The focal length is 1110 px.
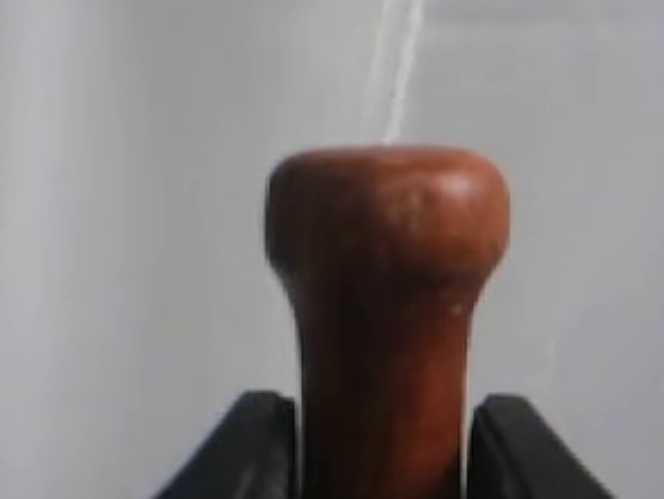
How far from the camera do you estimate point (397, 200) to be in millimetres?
103

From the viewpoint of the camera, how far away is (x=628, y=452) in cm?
52.6

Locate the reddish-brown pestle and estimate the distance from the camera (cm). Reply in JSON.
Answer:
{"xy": [386, 311], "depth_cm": 10.5}

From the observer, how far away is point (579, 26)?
1.682ft

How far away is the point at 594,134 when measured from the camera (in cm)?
51.4

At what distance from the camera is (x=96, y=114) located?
0.618 m

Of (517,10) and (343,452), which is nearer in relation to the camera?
(343,452)

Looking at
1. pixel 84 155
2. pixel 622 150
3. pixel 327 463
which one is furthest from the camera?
pixel 84 155

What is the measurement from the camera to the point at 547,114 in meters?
0.522

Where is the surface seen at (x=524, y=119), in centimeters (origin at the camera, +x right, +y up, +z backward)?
(9.2, 6.2, -52.6)

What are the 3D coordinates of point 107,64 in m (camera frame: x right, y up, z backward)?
(-0.122, 0.101, -0.612)

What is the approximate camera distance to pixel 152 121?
1.983 feet

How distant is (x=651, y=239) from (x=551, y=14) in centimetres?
11.4

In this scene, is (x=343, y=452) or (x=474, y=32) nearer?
(x=343, y=452)

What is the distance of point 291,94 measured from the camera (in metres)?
0.571

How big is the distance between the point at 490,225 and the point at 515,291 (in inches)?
17.25

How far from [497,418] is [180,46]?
1.664ft

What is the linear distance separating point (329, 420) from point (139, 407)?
1.767ft
